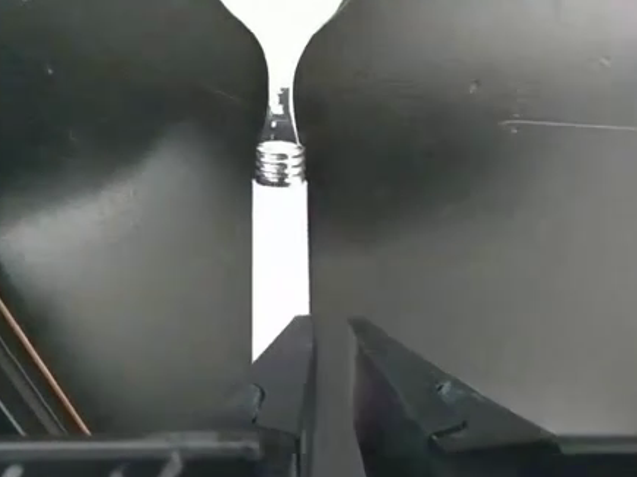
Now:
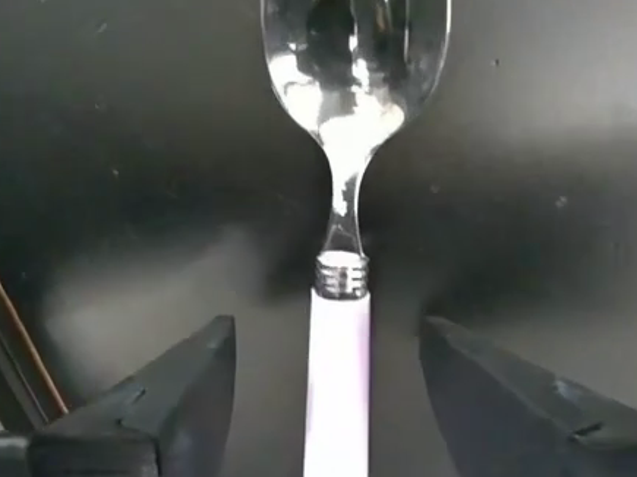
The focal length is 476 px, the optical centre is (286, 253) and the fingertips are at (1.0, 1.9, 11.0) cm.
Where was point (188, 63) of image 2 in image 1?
out of view
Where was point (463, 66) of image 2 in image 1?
out of view
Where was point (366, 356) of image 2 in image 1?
[306, 240]
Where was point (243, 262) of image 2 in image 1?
[189, 160]
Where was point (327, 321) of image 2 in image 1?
[268, 206]
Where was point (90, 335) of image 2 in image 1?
[36, 248]
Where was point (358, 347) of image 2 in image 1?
[296, 230]
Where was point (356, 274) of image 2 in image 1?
[294, 161]
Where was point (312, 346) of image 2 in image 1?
[255, 233]
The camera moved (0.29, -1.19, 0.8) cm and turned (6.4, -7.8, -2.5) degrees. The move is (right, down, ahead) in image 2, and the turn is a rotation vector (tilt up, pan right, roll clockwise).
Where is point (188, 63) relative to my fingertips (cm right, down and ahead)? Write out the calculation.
In image 1: out of view, so can't triangulate
Estimated depth ≈ 9.8 cm
Right of the camera = (x − centre x) × depth ÷ focal length = (188 − 286) × 9.8 ÷ 476 = -2.0 cm
Down from the camera = (y − centre y) × depth ÷ focal length = (63 − 253) × 9.8 ÷ 476 = -3.9 cm
Offset = (right, down, depth) − fingertips = (-2.0, -3.9, 9.8) − (1.0, 1.9, 11.0) = (-3.0, -5.8, -1.2) cm
Between the fingers? no
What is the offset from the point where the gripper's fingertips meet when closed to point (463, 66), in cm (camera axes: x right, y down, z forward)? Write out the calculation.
In image 1: out of view, so can't triangulate
Estimated depth ≈ 9.0 cm
Right of the camera = (x − centre x) × depth ÷ focal length = (463 − 286) × 9.0 ÷ 476 = 3.3 cm
Down from the camera = (y − centre y) × depth ÷ focal length = (66 − 253) × 9.0 ÷ 476 = -3.5 cm
Offset = (right, down, depth) − fingertips = (3.3, -3.5, 9.0) − (1.0, 1.9, 11.0) = (2.3, -5.4, -2.0) cm
Between the fingers? no
